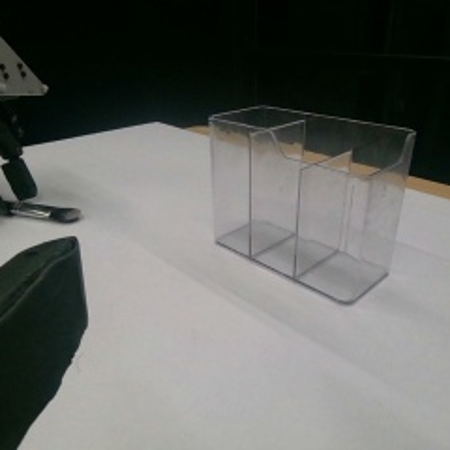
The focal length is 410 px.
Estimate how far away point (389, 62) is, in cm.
115.4
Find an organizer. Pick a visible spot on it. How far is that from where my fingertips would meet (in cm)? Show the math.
Where the fingertips would meet: at (267, 248), depth ≈ 11.2 cm
Organizer: at (310, 169), depth ≈ 23.8 cm
Forward = object depth - fingertip depth = 23.8 - 11.2 = 12.6 cm
Right of the fingertips ≈ 3.5 cm
Down from the fingertips ≈ -3.9 cm
Straight-line distance = √(forward² + right² + down²) = √(12.6² + 3.5² + (-3.9)²) = 13.6 cm
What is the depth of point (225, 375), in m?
0.21
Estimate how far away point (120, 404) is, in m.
0.19
